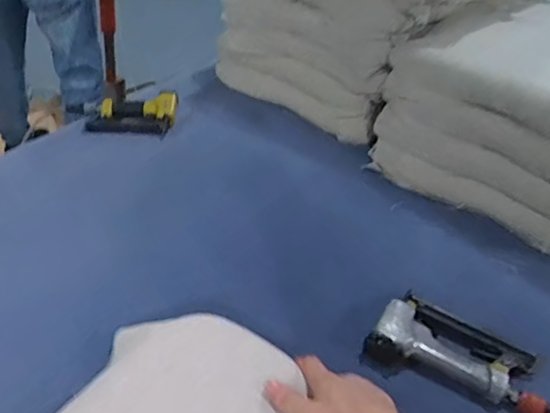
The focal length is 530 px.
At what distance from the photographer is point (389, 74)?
104.4 centimetres

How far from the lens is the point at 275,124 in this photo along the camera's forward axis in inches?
46.39

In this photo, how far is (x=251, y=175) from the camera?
1030mm

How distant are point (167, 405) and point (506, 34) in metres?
1.01

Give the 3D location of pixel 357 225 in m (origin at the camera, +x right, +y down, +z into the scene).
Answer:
(0.141, 0.032, 0.972)

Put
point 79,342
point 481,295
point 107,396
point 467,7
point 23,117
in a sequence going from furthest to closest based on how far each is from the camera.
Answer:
point 23,117
point 467,7
point 481,295
point 79,342
point 107,396

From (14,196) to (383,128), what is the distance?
719mm

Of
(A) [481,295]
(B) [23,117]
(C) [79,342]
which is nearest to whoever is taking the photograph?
(C) [79,342]

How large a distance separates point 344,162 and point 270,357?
1.822 ft

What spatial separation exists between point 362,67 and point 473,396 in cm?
63.5

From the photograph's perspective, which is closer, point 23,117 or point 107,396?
point 107,396

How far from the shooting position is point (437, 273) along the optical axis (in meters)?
0.93

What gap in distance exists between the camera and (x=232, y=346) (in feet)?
2.12

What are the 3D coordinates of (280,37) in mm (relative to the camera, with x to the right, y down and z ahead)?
(9, -387, 1204)

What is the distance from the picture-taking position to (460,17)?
42.14 inches

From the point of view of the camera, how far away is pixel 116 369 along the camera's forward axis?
61.8 cm

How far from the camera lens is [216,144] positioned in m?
1.11

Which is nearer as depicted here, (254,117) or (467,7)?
(467,7)

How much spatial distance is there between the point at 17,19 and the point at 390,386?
4.542 ft

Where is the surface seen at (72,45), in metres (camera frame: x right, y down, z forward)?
(-0.572, -0.455, 1.405)

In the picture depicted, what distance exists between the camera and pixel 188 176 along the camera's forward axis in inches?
40.21

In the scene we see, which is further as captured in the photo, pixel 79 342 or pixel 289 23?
pixel 289 23

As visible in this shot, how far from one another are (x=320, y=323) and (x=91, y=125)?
66.4 cm
